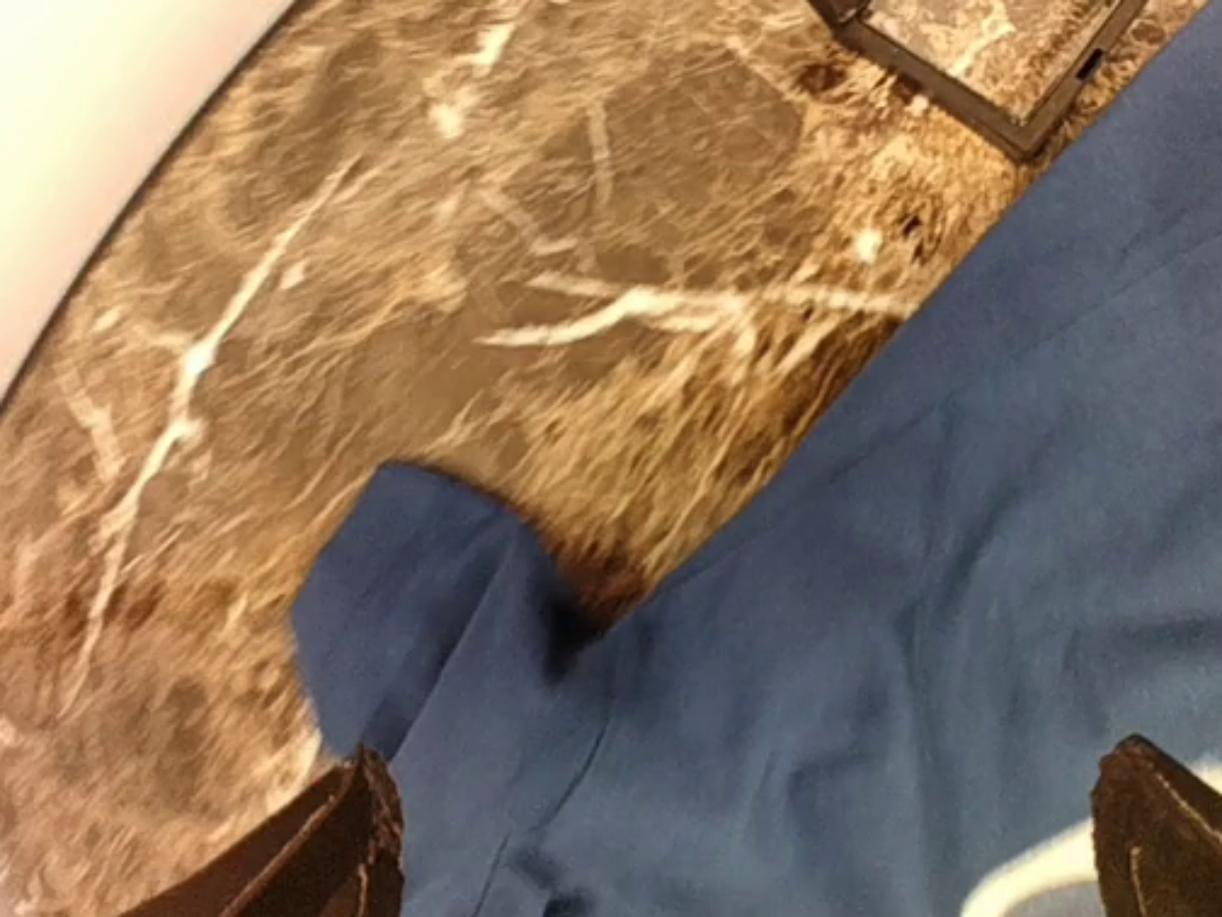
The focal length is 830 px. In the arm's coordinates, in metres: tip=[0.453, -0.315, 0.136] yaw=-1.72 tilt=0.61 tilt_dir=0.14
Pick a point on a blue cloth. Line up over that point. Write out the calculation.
Blue cloth: pixel (1174, 481)
Going straight down, the gripper lands at: (832, 649)
Gap right in the image ~ 0.090 m
Gap up in the image ~ 0.038 m
Image right, in the arm's axes = (cos(yaw), sin(yaw)) = (cos(-1.72), sin(-1.72)) = (-0.149, -0.989)
Image up, in the arm's axes = (-sin(yaw), cos(yaw)) = (0.989, -0.149)
Move = gap right * image right + gap up * image up = 0.090 * (-0.149, -0.989) + 0.038 * (0.989, -0.149) = (0.024, -0.095) m
Goal = tip + move = (0.453, -0.315) + (0.024, -0.095) = (0.477, -0.410) m
Length of the move = sqrt(0.024**2 + (-0.095)**2) = 0.098 m
Already lined up (within 0.02 m)? 0.098 >= 0.02, so no
